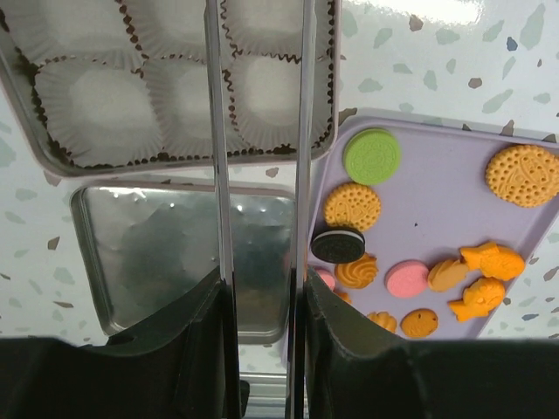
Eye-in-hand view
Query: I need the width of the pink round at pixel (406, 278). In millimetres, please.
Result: Approximately 40 millimetres
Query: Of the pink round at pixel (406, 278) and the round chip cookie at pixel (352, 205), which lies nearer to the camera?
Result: The round chip cookie
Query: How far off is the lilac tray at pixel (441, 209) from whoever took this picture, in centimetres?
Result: Approximately 30.0 centimetres
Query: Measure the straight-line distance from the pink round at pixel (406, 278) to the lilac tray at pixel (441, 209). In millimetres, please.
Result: Approximately 78 millimetres
